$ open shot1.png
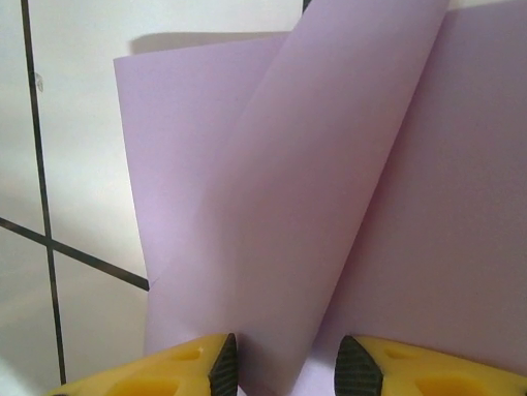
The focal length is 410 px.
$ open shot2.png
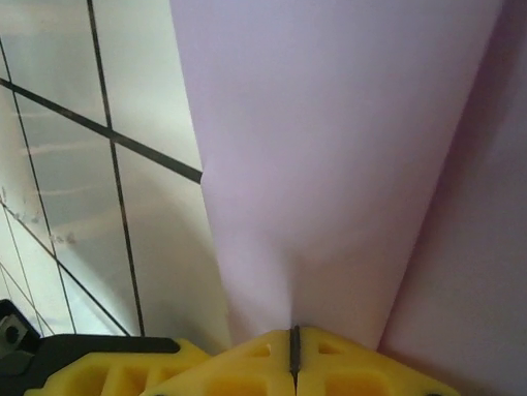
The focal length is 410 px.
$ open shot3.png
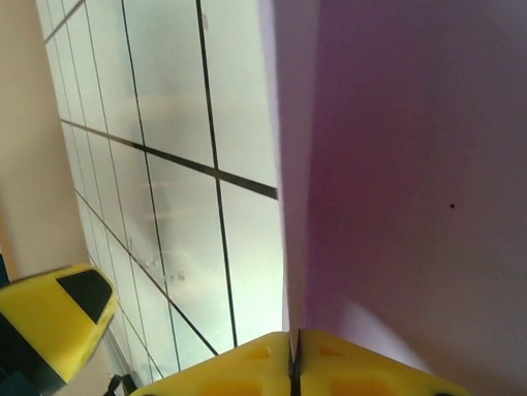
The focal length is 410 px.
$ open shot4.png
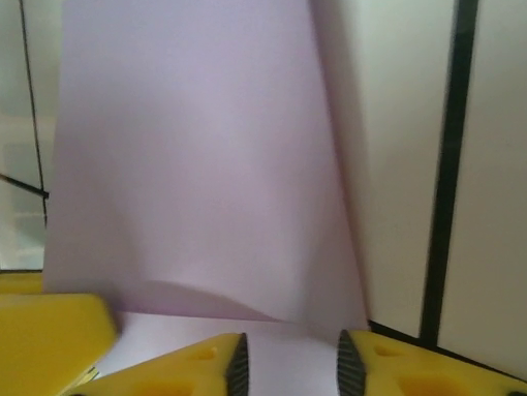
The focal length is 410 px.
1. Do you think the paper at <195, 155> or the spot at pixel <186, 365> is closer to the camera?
spot at pixel <186, 365>
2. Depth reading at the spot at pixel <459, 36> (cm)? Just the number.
6.7
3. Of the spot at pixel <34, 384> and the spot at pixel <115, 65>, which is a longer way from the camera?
spot at pixel <115, 65>
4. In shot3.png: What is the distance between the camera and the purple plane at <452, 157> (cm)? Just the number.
7.3
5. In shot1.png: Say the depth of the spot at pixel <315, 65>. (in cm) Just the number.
7.4
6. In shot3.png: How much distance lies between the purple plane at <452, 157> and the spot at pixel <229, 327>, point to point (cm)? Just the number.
14.4
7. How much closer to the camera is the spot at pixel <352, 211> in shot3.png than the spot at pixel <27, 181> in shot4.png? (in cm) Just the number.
12.6
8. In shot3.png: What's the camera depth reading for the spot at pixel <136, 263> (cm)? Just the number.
34.1
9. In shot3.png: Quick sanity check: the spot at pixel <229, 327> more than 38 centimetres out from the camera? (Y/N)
N
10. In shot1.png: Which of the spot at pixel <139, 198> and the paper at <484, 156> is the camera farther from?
spot at pixel <139, 198>
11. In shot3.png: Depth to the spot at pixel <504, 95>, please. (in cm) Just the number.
6.3
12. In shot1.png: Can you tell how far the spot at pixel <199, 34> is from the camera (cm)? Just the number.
9.1
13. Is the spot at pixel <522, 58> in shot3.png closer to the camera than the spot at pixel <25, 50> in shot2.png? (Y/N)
Y
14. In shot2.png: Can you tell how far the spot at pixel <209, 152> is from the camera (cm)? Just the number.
10.0
